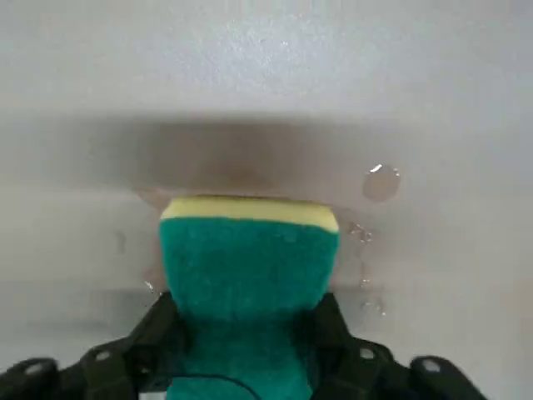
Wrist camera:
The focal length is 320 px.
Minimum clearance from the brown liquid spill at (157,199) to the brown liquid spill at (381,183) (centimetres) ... 8.7 centimetres
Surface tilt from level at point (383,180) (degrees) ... 0 degrees
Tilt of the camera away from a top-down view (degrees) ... 17 degrees
